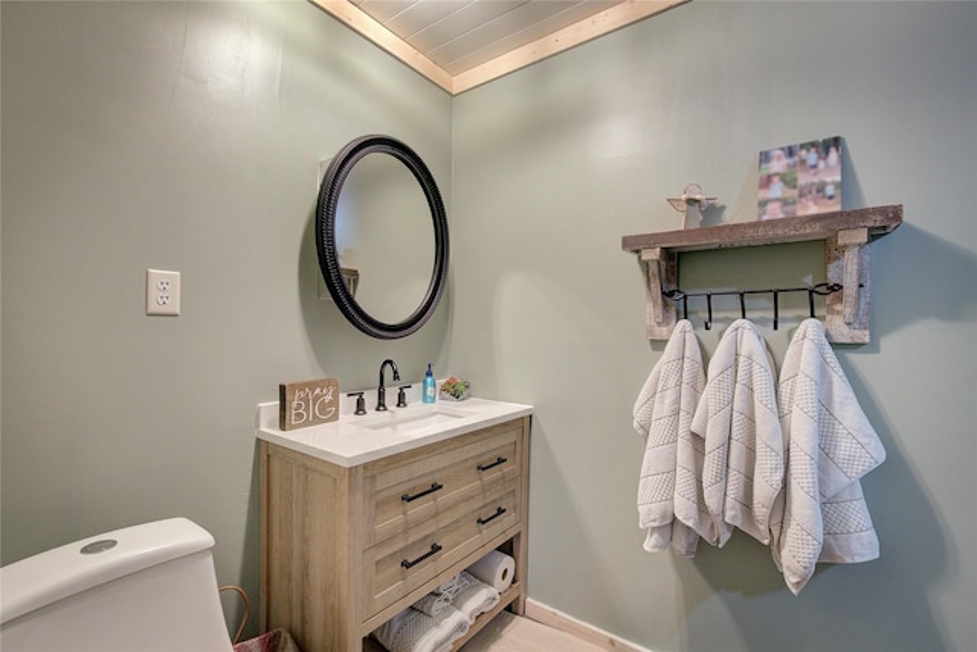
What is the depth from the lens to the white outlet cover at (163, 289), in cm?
123.4
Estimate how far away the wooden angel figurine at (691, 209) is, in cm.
149.0
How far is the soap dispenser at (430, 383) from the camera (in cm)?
194.5
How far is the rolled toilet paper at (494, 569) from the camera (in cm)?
180.2
